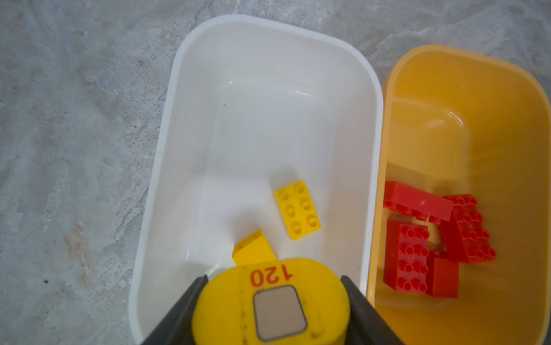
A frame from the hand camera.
Operator: Which one is more in the foreground, point (405, 173) or point (210, 300)?
Robot: Point (210, 300).
Operator: how far apart point (210, 300) and point (379, 185)
Robot: 13.6 cm.
Operator: From where the camera stands, is point (486, 123) or point (379, 185) closer?
Robot: Point (379, 185).
Operator: distance from camera to point (399, 228)?
Robot: 19.8 cm.
Operator: How much distance lies between point (405, 173) and point (399, 228), point to point?
Robot: 6.3 cm.
